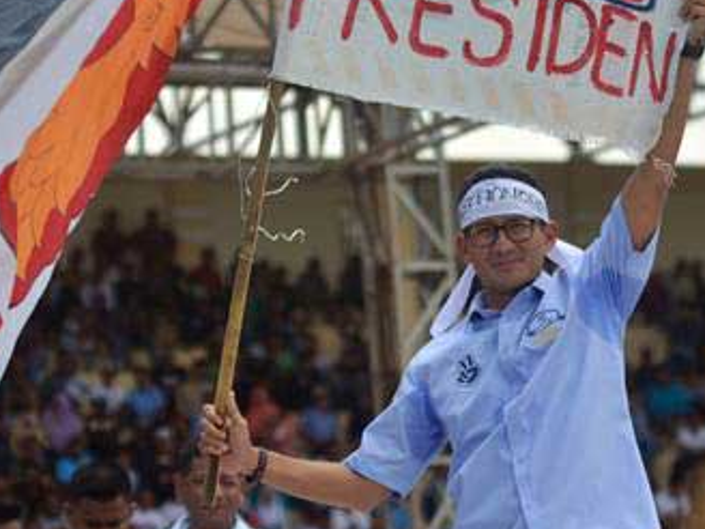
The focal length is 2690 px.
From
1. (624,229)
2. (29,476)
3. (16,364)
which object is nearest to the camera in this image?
(624,229)

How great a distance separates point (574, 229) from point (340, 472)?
1160 inches

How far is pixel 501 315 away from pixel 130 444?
17127 mm

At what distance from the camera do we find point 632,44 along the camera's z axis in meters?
5.95

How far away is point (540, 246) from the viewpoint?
575 cm

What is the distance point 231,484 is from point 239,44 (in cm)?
1563

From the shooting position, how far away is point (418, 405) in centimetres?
600

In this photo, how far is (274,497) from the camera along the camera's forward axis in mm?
21264

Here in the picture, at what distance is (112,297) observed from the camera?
29.7 metres

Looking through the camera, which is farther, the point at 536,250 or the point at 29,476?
the point at 29,476

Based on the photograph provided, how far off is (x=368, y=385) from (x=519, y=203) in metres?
21.0

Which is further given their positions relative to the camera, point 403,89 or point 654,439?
point 654,439

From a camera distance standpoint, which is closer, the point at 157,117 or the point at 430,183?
the point at 157,117

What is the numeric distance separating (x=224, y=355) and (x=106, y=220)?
2698 cm

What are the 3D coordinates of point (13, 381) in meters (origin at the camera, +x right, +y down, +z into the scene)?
(-3.10, 1.07, 24.85)

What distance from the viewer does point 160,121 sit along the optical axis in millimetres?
24869

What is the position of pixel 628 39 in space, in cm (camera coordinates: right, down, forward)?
(62, -50, 596)

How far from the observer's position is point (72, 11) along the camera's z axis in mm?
5327

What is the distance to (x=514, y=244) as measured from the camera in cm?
571

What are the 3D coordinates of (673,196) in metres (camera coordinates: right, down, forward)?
(4.47, -0.94, 37.20)

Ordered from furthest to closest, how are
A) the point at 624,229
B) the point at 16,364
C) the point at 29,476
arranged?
the point at 16,364 > the point at 29,476 > the point at 624,229

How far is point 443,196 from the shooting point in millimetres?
20936

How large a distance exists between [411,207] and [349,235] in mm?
13099
